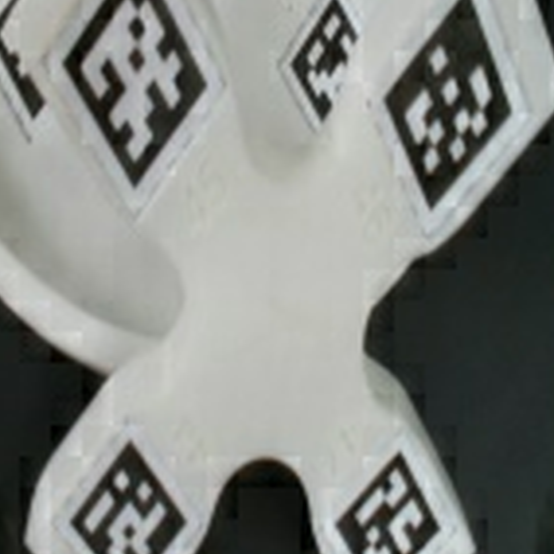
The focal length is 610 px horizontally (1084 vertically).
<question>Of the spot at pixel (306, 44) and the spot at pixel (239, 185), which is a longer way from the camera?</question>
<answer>spot at pixel (306, 44)</answer>
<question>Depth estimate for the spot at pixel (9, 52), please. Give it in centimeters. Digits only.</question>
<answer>17.0</answer>
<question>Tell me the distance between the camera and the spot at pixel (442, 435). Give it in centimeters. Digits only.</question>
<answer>18.9</answer>
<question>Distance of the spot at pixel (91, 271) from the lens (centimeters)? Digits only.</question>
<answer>16.9</answer>
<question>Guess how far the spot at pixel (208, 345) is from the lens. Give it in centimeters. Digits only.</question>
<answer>13.7</answer>
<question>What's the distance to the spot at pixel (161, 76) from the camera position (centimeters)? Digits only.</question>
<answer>11.8</answer>
